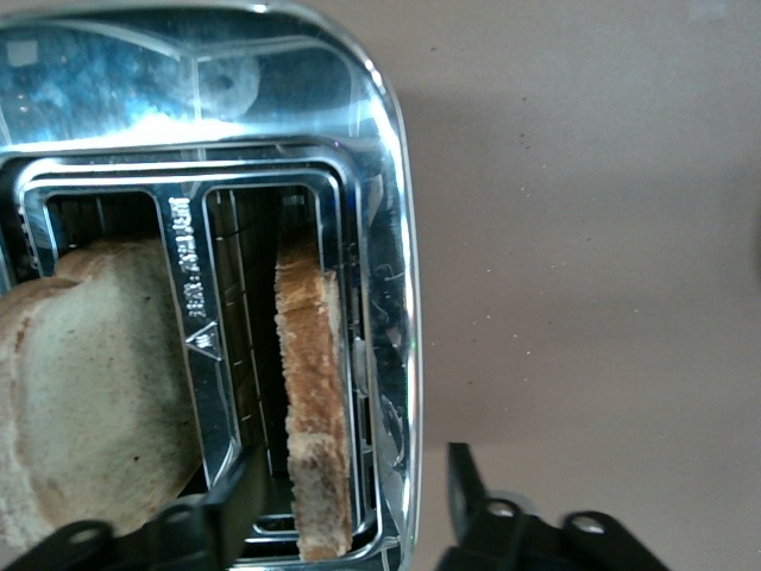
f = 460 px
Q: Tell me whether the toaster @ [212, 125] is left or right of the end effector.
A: For the toaster @ [212, 125], it's left.
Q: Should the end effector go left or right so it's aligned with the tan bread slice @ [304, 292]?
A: That's left.
